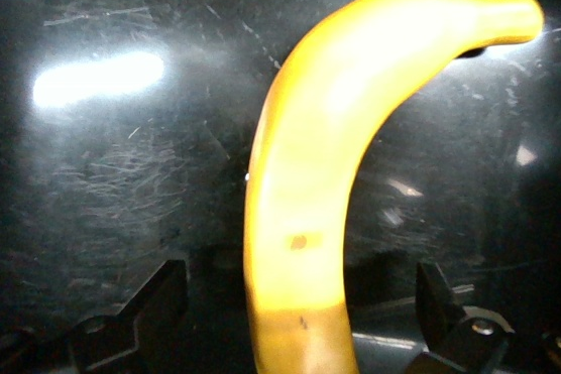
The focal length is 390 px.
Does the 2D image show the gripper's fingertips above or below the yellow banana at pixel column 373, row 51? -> The gripper's fingertips appear below the yellow banana at pixel column 373, row 51 in the 2D image.
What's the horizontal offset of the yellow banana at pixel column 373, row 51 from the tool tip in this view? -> 2.5 centimeters right or so.
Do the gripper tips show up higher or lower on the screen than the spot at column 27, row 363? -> The gripper tips are higher in the frame.
